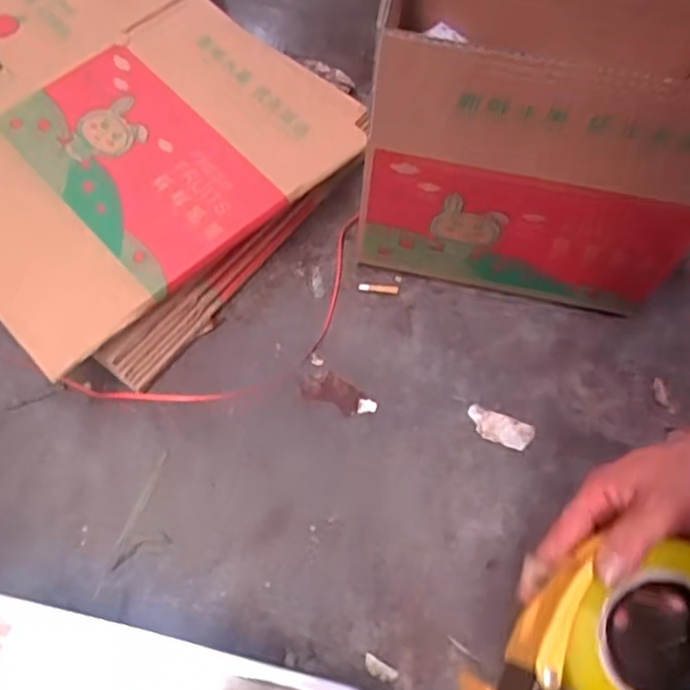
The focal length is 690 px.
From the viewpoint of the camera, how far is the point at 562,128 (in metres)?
0.540

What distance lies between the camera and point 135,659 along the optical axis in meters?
0.515

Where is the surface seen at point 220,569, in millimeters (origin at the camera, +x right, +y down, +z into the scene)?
(-115, 207, 631)

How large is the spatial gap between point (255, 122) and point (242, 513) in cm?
42.7

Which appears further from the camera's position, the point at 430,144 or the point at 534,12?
the point at 534,12

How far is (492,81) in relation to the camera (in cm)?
50.5

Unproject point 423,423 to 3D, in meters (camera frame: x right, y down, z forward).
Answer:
(0.080, 0.080, 0.703)

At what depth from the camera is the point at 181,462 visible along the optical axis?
67.1 centimetres

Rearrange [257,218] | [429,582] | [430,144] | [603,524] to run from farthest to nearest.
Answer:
[257,218], [429,582], [430,144], [603,524]

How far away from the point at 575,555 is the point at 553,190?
0.307 metres

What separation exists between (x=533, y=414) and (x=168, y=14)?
0.612 metres

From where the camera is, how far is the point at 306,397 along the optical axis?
710 mm

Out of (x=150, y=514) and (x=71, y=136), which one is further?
(x=71, y=136)

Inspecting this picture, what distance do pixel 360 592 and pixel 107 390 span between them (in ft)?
1.062

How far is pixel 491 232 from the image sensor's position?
0.666 metres

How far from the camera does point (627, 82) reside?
1.609ft

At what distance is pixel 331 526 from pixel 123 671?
0.223 meters

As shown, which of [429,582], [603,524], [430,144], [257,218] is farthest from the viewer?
[257,218]

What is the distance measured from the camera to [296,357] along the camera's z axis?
2.386ft

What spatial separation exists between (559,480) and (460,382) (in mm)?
136

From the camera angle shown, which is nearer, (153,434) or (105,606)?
(105,606)

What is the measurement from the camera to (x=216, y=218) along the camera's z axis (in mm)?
694

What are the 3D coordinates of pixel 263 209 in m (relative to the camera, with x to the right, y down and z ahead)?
(-0.085, -0.140, 0.707)
